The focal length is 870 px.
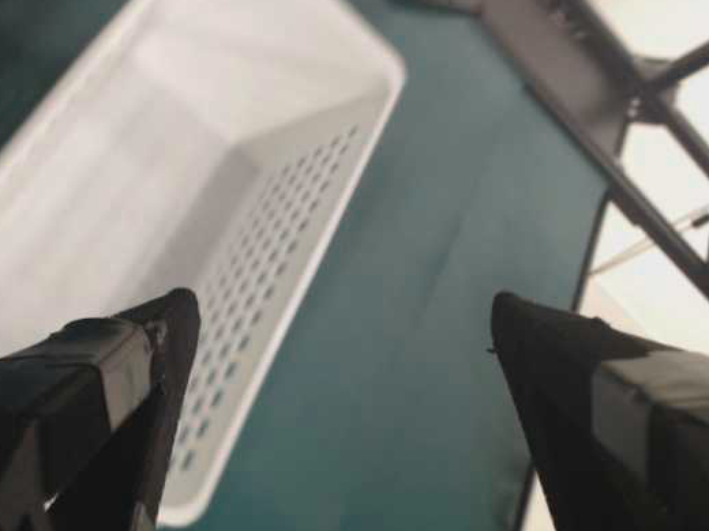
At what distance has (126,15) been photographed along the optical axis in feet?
1.408

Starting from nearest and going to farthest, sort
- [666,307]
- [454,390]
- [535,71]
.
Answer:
1. [454,390]
2. [535,71]
3. [666,307]

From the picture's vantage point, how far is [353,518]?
553mm

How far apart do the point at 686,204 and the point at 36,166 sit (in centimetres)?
98.9

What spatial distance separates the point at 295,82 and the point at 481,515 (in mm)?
332

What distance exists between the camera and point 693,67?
974mm

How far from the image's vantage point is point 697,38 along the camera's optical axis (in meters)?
1.507

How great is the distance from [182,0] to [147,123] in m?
0.080

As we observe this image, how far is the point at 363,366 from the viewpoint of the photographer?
603 millimetres

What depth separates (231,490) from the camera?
0.507 metres

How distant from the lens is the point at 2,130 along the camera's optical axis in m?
0.497

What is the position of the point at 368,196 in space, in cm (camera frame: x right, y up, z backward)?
(1.1, 5.3, -66.5)

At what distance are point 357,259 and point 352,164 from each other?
5.89 inches

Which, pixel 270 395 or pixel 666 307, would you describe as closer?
pixel 270 395

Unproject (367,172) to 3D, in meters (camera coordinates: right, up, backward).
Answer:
(0.010, 0.073, -0.675)

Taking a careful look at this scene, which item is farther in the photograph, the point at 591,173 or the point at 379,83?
the point at 591,173

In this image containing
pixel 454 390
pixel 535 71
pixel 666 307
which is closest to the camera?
pixel 454 390

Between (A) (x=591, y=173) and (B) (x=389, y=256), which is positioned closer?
(B) (x=389, y=256)

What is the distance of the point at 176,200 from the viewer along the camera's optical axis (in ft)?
1.814

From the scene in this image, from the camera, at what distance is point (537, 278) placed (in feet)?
2.510

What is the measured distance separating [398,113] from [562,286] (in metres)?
0.219

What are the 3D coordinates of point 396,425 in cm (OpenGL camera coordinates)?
(2.9, -11.1, -60.2)

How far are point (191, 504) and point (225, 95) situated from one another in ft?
1.035
